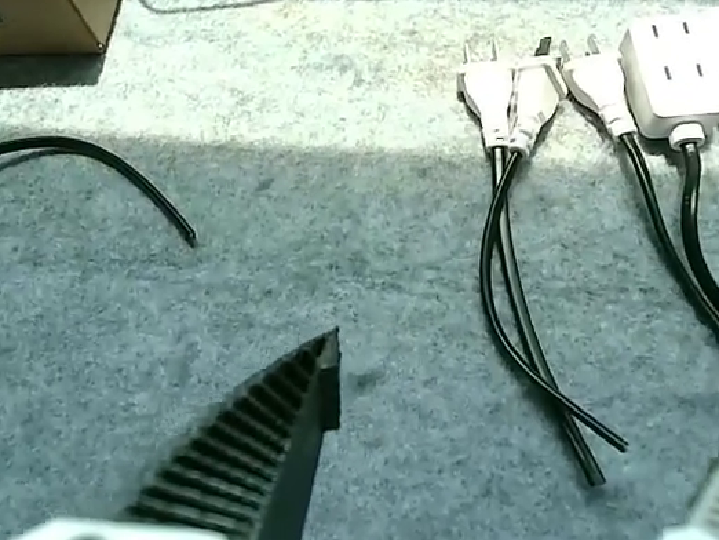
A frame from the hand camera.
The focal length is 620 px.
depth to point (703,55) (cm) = 23.1
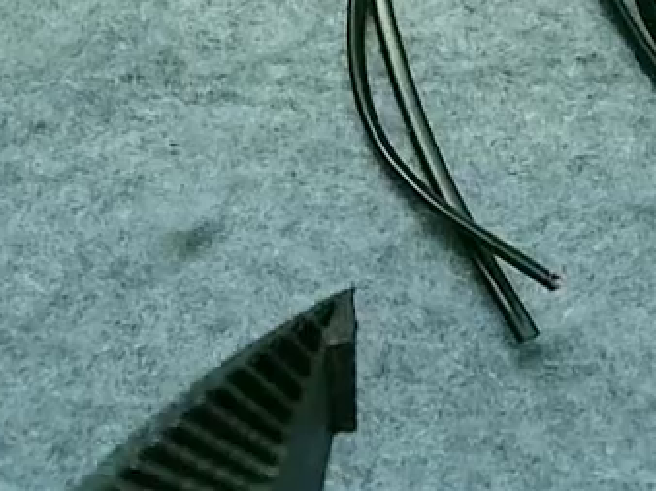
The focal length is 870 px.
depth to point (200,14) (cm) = 22.1
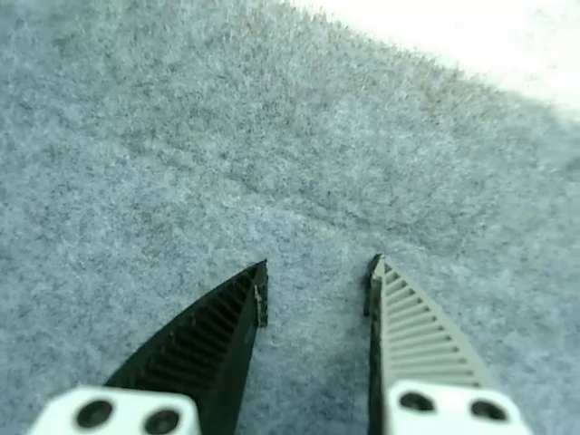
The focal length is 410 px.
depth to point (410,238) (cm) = 11.9
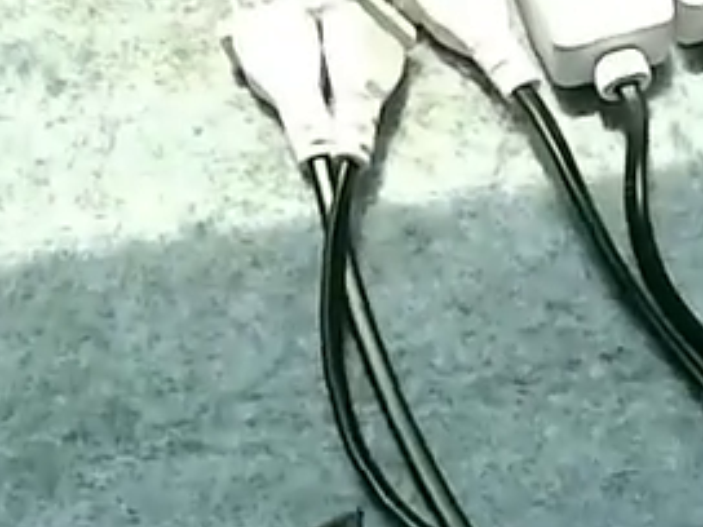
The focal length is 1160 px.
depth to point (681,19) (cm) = 25.8
